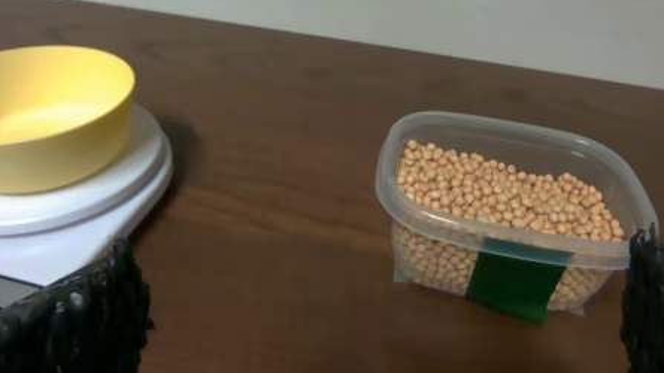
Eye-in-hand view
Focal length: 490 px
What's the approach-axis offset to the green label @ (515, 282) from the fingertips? 13.2 centimetres
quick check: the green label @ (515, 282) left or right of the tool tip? right
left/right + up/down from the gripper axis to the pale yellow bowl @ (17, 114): left 23.7 centimetres, down 5.7 centimetres
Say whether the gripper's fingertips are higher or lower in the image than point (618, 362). higher
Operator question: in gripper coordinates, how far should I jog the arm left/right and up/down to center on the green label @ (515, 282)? right 7.6 centimetres, down 12.1 centimetres
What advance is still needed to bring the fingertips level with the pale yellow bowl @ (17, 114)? 21.4 centimetres
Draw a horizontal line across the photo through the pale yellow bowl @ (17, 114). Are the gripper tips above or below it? below
